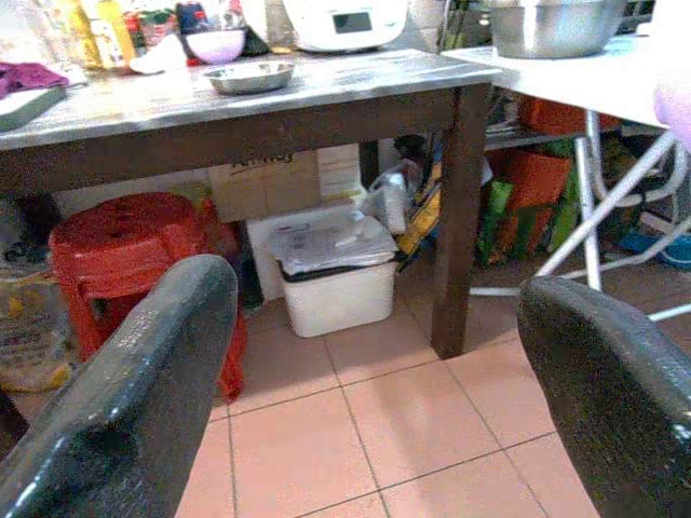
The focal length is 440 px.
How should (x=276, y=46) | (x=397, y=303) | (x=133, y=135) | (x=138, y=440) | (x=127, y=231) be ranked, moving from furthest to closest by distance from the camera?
(x=397, y=303) → (x=276, y=46) → (x=127, y=231) → (x=133, y=135) → (x=138, y=440)

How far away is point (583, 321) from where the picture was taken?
0.250 ft

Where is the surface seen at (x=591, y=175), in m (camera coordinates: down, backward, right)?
(-0.179, -0.951, 0.535)

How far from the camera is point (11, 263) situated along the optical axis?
3.514ft

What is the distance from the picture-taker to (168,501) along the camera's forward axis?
0.227 ft

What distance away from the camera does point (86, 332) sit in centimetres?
92.4

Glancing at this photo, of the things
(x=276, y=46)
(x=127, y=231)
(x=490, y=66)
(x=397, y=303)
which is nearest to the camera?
(x=490, y=66)

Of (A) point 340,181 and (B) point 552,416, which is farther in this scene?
(A) point 340,181

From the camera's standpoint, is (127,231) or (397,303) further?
(397,303)

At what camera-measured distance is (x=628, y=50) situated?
829 mm

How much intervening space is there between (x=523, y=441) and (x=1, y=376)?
1.30m

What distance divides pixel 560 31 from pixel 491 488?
0.88 metres

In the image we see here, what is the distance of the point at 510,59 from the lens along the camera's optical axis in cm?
85.5

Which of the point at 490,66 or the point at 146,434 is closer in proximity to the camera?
the point at 146,434

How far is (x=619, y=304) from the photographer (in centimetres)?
7.7

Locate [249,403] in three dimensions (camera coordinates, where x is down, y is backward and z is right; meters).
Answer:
(0.362, -1.077, -0.241)

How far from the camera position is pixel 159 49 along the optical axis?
1041 millimetres

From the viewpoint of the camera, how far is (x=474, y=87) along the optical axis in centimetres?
76.6

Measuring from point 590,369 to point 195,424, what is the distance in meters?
0.07

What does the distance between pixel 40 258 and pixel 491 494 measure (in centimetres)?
116.5

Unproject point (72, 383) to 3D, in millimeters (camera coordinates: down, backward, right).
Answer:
(18, -61, -38)

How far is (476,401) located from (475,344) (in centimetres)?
19.1

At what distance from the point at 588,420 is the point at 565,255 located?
103.4cm
